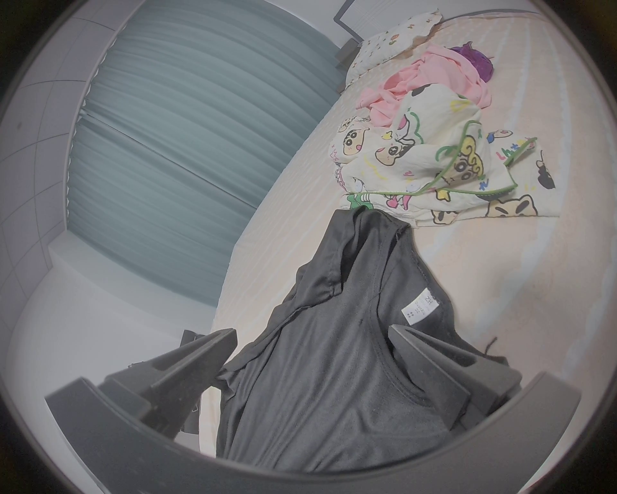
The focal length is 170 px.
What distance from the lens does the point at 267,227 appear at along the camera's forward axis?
2.222ft

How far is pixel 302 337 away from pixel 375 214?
185 millimetres

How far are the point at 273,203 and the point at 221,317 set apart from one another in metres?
0.616

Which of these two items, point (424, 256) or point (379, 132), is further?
point (379, 132)

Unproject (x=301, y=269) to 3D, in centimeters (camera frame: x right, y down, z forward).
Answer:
(-1.1, 3.8, 28.2)

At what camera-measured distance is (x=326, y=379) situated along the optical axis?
15.2 cm

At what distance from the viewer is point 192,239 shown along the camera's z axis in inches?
62.33

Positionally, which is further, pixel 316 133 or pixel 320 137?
pixel 316 133

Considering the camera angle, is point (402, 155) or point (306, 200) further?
point (306, 200)

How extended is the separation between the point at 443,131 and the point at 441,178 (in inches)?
1.53

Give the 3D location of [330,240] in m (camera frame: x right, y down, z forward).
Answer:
(0.031, -0.009, 0.225)

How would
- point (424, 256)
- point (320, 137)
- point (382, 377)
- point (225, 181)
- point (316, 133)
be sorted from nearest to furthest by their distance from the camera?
1. point (382, 377)
2. point (424, 256)
3. point (320, 137)
4. point (316, 133)
5. point (225, 181)

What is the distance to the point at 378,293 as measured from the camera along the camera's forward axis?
16.2cm

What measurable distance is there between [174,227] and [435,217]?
80.07 inches

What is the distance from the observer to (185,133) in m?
1.049

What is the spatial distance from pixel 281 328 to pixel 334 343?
12.3 centimetres

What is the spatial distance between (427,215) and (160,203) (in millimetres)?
2013

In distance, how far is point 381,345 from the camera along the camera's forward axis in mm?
128

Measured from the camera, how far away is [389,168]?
0.149 meters

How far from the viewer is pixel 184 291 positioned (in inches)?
74.78

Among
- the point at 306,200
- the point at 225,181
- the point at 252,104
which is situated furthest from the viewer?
the point at 225,181

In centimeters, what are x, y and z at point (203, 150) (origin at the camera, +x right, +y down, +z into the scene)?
(-90.7, -84.2, 117.4)

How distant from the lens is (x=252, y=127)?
117.7 cm
